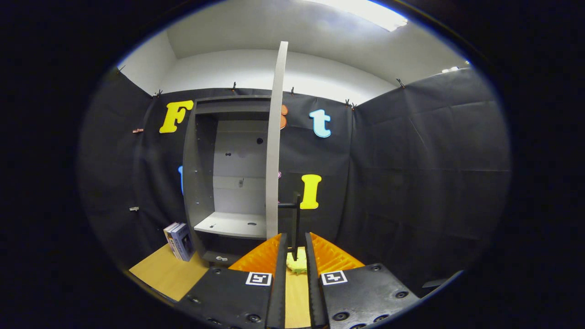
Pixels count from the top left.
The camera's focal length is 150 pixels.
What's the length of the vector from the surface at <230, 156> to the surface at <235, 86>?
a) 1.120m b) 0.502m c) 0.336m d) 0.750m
d
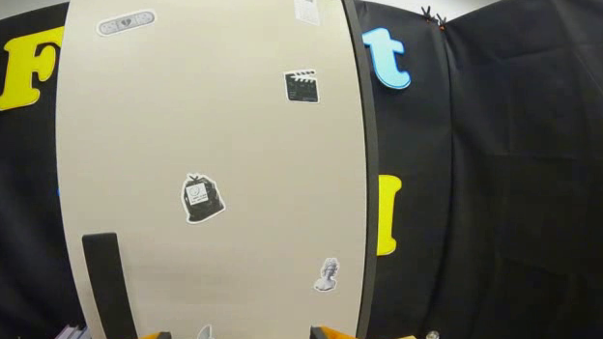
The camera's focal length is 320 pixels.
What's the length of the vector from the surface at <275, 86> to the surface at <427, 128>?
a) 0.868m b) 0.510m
a
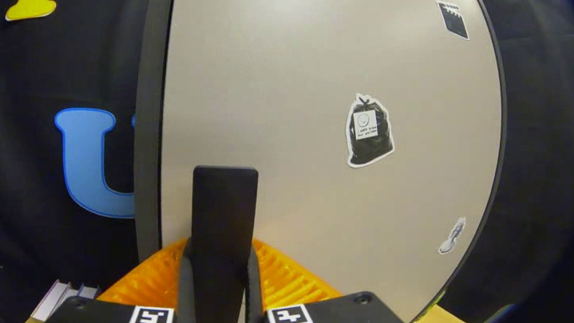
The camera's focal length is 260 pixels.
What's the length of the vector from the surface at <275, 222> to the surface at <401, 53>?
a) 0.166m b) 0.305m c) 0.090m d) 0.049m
a
